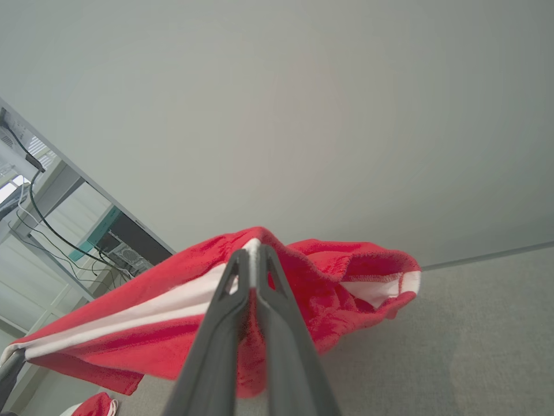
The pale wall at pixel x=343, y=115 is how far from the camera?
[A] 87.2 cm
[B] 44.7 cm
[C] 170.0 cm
[B]
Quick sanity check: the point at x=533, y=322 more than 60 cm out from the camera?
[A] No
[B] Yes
[A]
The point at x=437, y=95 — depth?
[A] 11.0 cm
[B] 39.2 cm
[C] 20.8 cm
[B]
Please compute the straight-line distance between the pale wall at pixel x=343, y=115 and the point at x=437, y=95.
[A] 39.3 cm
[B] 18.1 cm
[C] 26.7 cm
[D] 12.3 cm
[D]
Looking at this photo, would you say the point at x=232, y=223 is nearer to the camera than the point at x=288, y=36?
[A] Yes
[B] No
[B]
